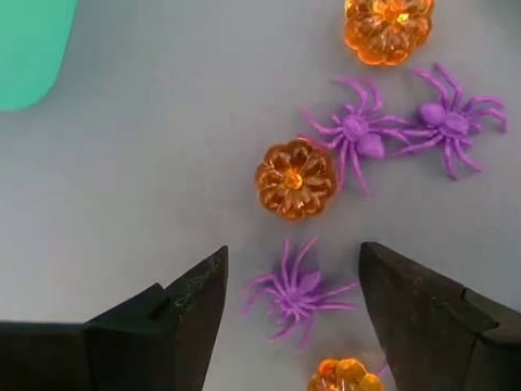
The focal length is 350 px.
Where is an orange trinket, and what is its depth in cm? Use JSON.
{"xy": [388, 23], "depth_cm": 8.4}
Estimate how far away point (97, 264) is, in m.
0.11
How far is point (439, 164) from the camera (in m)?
0.09
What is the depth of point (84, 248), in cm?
10.8
